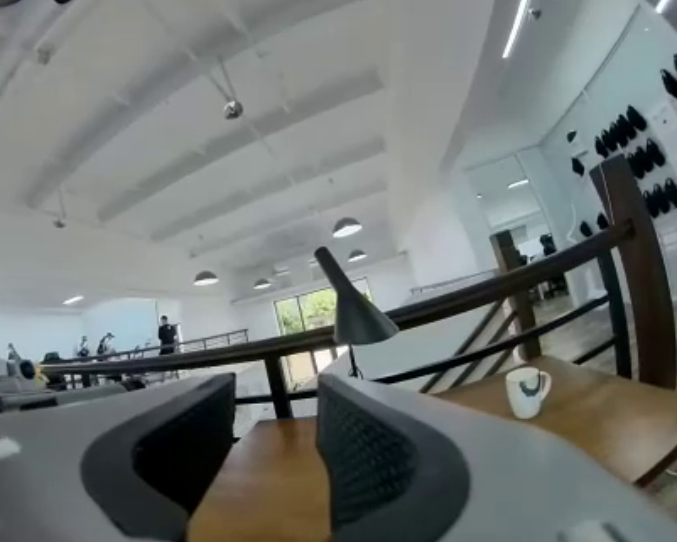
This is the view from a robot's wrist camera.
1. What distance is the surface at (483, 348) from the camera at, in cm? Round it. Number only.
105
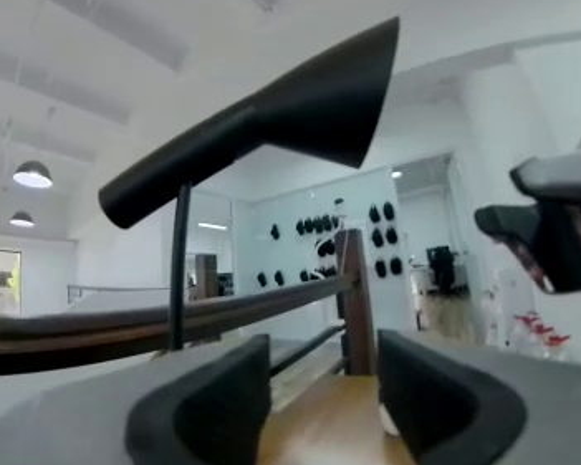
2. What distance is the surface at (333, 22) from the camera at, in cm? Round it. Number only.
177
